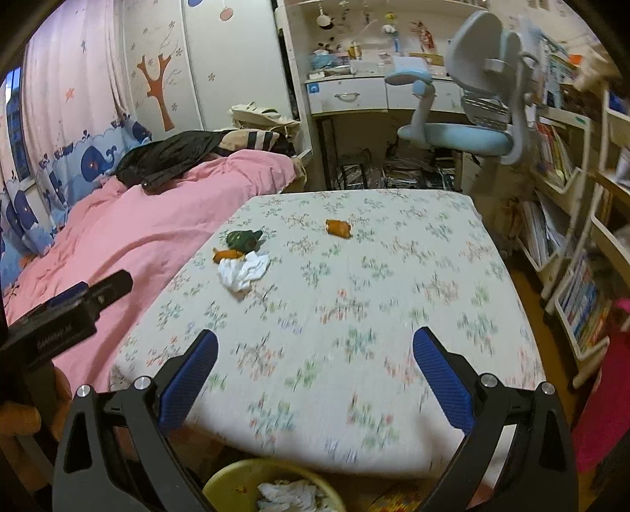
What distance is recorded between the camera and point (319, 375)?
199 millimetres

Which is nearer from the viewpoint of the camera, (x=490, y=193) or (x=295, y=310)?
(x=295, y=310)

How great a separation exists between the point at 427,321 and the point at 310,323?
0.124 metres

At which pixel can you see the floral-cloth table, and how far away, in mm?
(394, 276), 290 mm

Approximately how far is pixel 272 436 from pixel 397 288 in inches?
8.14

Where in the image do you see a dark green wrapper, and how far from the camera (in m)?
(243, 239), 0.374 m

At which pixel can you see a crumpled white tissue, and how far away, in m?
[243,269], 0.334 m

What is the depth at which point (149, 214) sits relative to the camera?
0.469 metres

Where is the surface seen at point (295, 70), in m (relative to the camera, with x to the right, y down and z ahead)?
(-0.098, -0.970, 0.923)

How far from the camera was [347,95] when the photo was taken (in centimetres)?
101.8

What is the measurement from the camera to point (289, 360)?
0.711ft

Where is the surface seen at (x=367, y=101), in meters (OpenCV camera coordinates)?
(0.269, -0.838, 1.015)

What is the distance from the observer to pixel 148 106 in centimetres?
111.5

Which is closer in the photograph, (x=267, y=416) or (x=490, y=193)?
(x=267, y=416)

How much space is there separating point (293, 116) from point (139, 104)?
1206 millimetres

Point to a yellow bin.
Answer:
(272,488)

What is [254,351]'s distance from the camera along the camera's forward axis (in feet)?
0.756

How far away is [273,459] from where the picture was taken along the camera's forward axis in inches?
6.14

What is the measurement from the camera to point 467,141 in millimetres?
526

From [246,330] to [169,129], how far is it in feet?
5.407

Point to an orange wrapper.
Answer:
[227, 254]
